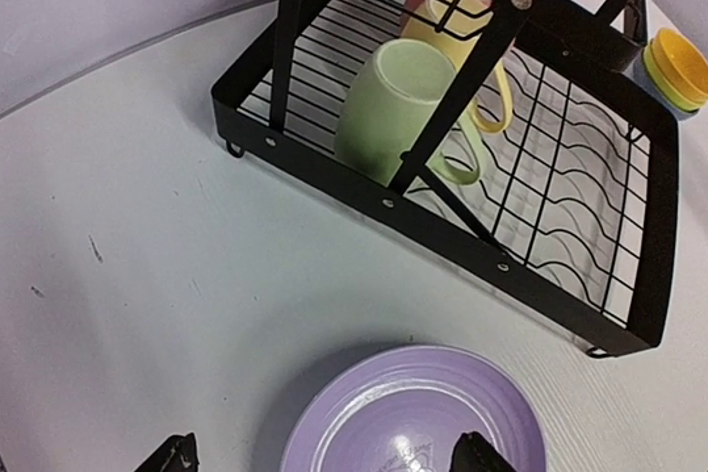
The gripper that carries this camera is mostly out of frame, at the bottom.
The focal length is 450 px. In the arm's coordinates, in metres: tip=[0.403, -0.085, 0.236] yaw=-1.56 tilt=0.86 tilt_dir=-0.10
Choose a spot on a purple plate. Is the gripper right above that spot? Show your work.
Purple plate: at (410, 462)
Going straight down, the gripper lands at: (285, 430)
Error right in the image ≈ 0.087 m
Error up in the image ≈ -0.025 m
Image right, in the arm's axes = (cos(yaw), sin(yaw)) = (cos(-1.56), sin(-1.56)) = (0.011, -1.000)
Image up, in the arm's axes = (-sin(yaw), cos(yaw)) = (1.000, 0.011)
Move = error right · image right + error up · image up = 0.087 · (0.011, -1.000) + (-0.025) · (1.000, 0.011) = (-0.024, -0.087) m
New position = tip + move = (0.403, -0.085) + (-0.024, -0.087) = (0.379, -0.172) m
Distance to move = √((-0.024)² + (-0.087)²) = 0.090 m
Lined up (within 0.02 m)? 0.090 ≥ 0.02, so no
